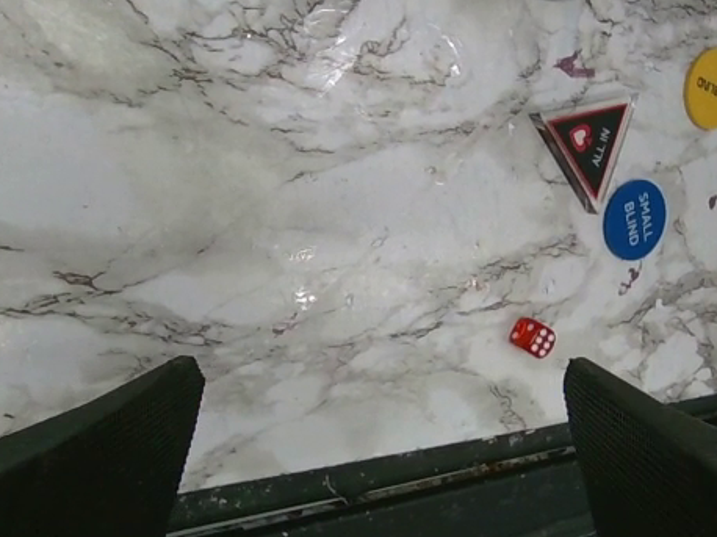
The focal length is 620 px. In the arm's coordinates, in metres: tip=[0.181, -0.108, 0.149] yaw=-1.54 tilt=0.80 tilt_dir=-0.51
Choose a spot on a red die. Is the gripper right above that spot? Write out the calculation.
Red die: pixel (531, 332)
Where the gripper would land: (244, 276)
Error right in the picture ≈ 0.152 m
Error up in the picture ≈ -0.043 m
Picture right, in the arm's axes = (cos(yaw), sin(yaw)) = (cos(-1.54), sin(-1.54)) = (0.031, -1.000)
Picture up, in the arm's axes = (-sin(yaw), cos(yaw)) = (1.000, 0.031)
Move = error right · picture right + error up · picture up = 0.152 · (0.031, -1.000) + (-0.043) · (1.000, 0.031) = (-0.038, -0.153) m
Target = tip + move = (0.181, -0.108) + (-0.038, -0.153) = (0.143, -0.261) m
Distance to move = √((-0.038)² + (-0.153)²) = 0.158 m
Lined up (within 0.02 m)? 0.158 ≥ 0.02, so no
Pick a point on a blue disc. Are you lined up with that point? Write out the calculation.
Blue disc: pixel (634, 218)
Where the gripper would land: (244, 276)
Error right in the picture ≈ 0.232 m
Error up in the picture ≈ 0.017 m
Picture right, in the arm's axes = (cos(yaw), sin(yaw)) = (cos(-1.54), sin(-1.54)) = (0.031, -1.000)
Picture up, in the arm's axes = (-sin(yaw), cos(yaw)) = (1.000, 0.031)
Move = error right · picture right + error up · picture up = 0.232 · (0.031, -1.000) + 0.017 · (1.000, 0.031) = (0.024, -0.231) m
Target = tip + move = (0.181, -0.108) + (0.024, -0.231) = (0.205, -0.339) m
Distance to move = √(0.024² + (-0.231)²) = 0.232 m
Lined up (within 0.02 m)? 0.232 ≥ 0.02, so no
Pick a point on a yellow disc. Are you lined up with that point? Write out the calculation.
Yellow disc: pixel (714, 77)
Where the gripper would land: (244, 276)
Error right in the picture ≈ 0.289 m
Error up in the picture ≈ 0.101 m
Picture right, in the arm's axes = (cos(yaw), sin(yaw)) = (cos(-1.54), sin(-1.54)) = (0.031, -1.000)
Picture up, in the arm's axes = (-sin(yaw), cos(yaw)) = (1.000, 0.031)
Move = error right · picture right + error up · picture up = 0.289 · (0.031, -1.000) + 0.101 · (1.000, 0.031) = (0.110, -0.286) m
Target = tip + move = (0.181, -0.108) + (0.110, -0.286) = (0.291, -0.394) m
Distance to move = √(0.110² + (-0.286)²) = 0.306 m
Lined up (within 0.02 m)? 0.306 ≥ 0.02, so no
